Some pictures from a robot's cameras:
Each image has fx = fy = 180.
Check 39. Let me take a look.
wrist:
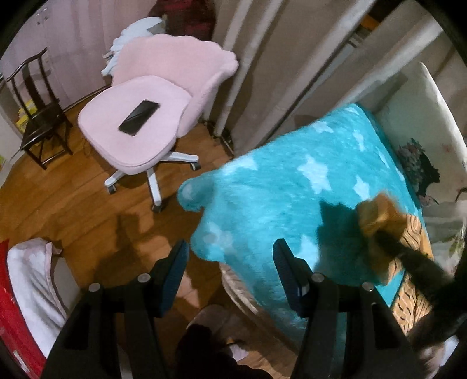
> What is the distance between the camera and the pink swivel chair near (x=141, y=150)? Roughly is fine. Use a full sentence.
From the viewpoint of this photo, the pink swivel chair near (x=141, y=150) is 49 centimeters away.
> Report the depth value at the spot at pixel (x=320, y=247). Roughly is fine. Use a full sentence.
As far as I can tell, the spot at pixel (x=320, y=247) is 19 centimeters from the camera.
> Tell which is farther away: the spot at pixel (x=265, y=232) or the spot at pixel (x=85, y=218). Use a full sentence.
Measured from the camera, the farther of the spot at pixel (x=265, y=232) and the spot at pixel (x=85, y=218) is the spot at pixel (x=85, y=218).
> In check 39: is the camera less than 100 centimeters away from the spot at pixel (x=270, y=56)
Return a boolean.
true
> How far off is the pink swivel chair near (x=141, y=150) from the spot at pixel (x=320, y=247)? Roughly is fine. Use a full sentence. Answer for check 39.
The spot at pixel (x=320, y=247) and the pink swivel chair near (x=141, y=150) are 53 centimeters apart.
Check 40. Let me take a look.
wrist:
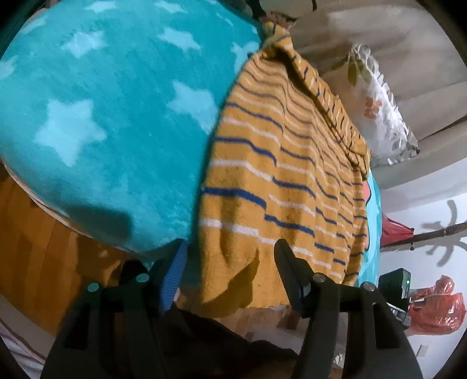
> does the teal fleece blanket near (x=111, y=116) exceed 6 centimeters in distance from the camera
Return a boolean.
true
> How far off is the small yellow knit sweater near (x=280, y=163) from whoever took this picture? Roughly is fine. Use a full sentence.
The camera sees the small yellow knit sweater near (x=280, y=163) at a depth of 17 centimeters.
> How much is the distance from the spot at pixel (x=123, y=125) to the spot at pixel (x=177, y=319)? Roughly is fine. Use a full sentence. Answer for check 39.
A straight line from the spot at pixel (x=123, y=125) to the spot at pixel (x=177, y=319) would be 89 centimeters long.
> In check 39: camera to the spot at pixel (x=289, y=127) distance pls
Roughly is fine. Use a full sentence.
Looking through the camera, the spot at pixel (x=289, y=127) is about 64 centimeters away.
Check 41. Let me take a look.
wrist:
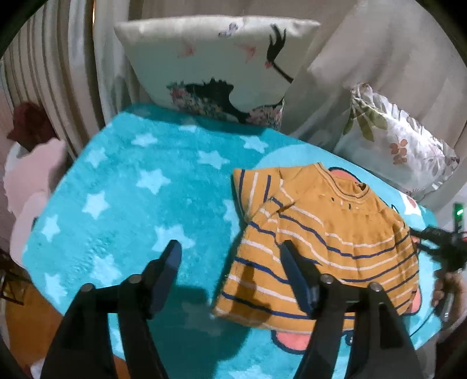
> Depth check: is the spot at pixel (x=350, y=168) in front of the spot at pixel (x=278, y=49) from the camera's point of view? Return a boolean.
false
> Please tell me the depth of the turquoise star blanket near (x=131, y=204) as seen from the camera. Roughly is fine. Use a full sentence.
The depth of the turquoise star blanket near (x=131, y=204) is 25 centimeters.
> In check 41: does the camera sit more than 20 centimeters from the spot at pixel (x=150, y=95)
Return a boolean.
true
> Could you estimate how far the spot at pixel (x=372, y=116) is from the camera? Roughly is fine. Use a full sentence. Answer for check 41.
As far as I can tell, the spot at pixel (x=372, y=116) is 28 centimeters from the camera.
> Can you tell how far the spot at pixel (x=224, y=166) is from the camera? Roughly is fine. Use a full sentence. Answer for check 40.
The spot at pixel (x=224, y=166) lies at roughly 13 centimeters from the camera.
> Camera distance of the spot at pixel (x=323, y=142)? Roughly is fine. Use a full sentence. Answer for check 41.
The distance from the camera to the spot at pixel (x=323, y=142) is 43 centimeters.
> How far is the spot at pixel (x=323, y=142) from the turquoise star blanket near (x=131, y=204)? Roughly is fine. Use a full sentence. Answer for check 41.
The 3D distance between the spot at pixel (x=323, y=142) and the turquoise star blanket near (x=131, y=204) comes to 48 centimeters.
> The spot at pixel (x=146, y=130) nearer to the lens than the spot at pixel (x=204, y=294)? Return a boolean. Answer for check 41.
false
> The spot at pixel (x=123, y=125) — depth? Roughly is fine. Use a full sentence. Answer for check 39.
The spot at pixel (x=123, y=125) has a depth from the camera of 50 centimeters.
